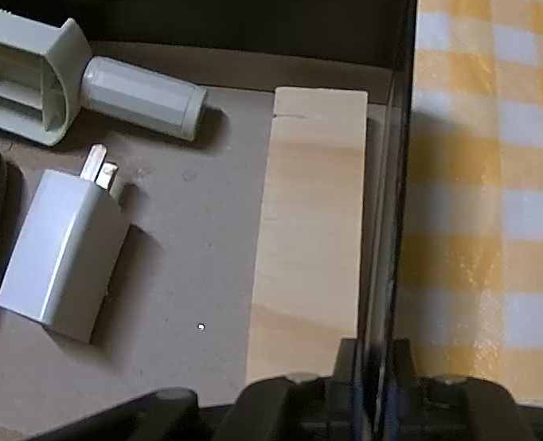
Input: How far is pixel 323,93 from where the picture was taken in millimetres?
Output: 202 millimeters.
Input: Less than 400 millimeters between the lens and pixel 320,160? Reply YES or NO.
Output: YES.
Input: how far is it pixel 240,169 to pixel 88,267
(in millimetres)
Output: 66 millimeters.
Input: How far does pixel 229,138 sit from pixel 323,93 in millimetres?
Output: 39 millimeters.
Input: Range to pixel 308,94 in millimetres?
Output: 202 millimeters.
